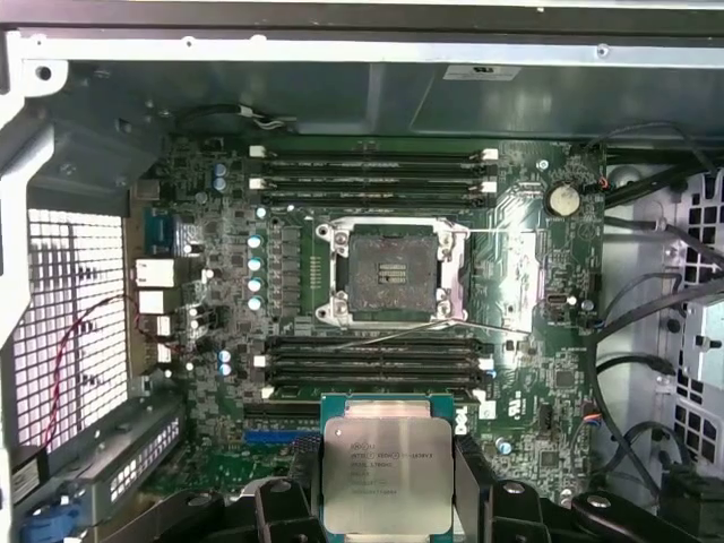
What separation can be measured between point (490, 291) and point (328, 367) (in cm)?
12.1

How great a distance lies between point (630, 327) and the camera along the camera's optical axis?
321 millimetres

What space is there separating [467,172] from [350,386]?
163 millimetres

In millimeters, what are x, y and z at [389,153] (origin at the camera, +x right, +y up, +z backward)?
(20, 80, -293)

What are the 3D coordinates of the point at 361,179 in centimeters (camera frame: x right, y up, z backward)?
(0.1, 6.4, -29.8)

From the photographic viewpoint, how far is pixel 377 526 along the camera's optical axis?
0.147m

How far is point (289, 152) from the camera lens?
0.293 m

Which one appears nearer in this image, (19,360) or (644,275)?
(19,360)

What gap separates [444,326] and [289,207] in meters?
0.132

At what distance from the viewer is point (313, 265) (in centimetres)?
30.2

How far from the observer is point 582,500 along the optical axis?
4.20 inches

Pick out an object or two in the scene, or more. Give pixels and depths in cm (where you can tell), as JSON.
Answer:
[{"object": "cpu", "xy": [386, 473], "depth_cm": 14.7}, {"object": "motherboard", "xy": [215, 259], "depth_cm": 30.2}, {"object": "socket", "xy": [390, 272], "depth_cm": 30.2}, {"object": "thin wire lever", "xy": [416, 329]}]

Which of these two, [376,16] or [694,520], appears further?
[694,520]

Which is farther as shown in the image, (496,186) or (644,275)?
(644,275)

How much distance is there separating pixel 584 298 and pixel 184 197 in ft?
0.916

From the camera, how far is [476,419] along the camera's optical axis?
12.30 inches

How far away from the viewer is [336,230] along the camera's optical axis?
29.6 cm

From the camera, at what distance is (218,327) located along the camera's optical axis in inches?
11.97
